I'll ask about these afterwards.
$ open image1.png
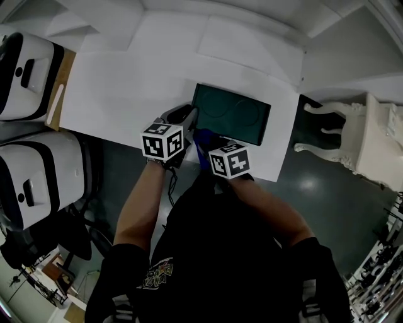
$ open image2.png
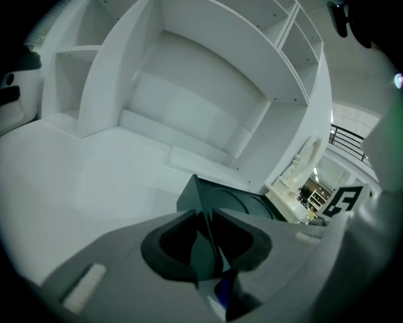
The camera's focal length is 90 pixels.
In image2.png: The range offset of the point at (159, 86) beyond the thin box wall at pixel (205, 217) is 23.3 cm.
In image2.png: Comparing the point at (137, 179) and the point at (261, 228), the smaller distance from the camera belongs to the point at (261, 228).
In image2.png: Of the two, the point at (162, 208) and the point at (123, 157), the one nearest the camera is the point at (162, 208).
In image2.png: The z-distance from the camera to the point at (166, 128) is 40.5 cm.
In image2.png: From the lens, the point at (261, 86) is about 37.1 cm away.
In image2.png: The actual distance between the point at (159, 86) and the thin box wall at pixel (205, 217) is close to 50.8 cm.
